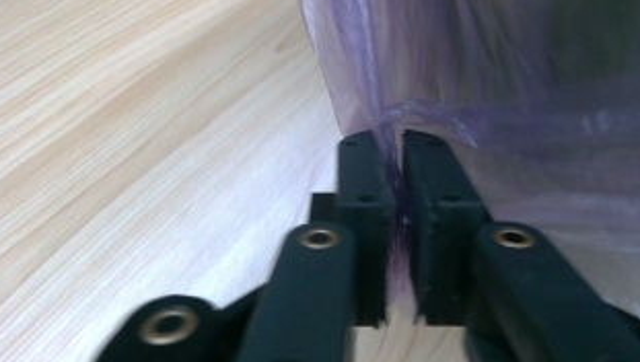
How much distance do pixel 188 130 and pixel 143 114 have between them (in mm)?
25

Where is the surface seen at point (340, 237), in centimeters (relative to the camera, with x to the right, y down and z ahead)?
(0.4, 1.0, 7.7)

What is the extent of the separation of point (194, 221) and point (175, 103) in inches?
2.57

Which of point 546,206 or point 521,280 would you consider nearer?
point 521,280

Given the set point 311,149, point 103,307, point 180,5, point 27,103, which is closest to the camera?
point 103,307

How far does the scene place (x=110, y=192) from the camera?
0.194 m

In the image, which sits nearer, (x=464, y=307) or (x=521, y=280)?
(x=521, y=280)

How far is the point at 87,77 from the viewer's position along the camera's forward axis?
0.753ft

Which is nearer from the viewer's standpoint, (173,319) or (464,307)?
(173,319)

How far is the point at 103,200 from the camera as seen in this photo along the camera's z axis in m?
0.192

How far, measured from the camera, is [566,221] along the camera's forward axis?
0.585 feet

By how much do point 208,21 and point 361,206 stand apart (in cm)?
20.1

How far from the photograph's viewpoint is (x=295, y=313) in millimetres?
61

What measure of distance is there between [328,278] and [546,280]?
0.032 meters

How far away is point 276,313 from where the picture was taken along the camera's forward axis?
61 millimetres

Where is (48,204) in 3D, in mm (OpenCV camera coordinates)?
(-111, 10, 192)

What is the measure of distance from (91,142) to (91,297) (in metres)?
0.073

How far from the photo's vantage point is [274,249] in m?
0.176

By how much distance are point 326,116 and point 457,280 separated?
0.137 metres

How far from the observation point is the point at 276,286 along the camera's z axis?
0.218ft

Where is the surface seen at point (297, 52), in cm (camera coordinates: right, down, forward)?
(-1.1, -6.7, 23.3)

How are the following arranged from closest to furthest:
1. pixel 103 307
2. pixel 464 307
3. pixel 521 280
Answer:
pixel 521 280 < pixel 464 307 < pixel 103 307

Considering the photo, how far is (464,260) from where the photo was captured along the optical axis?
0.272 ft
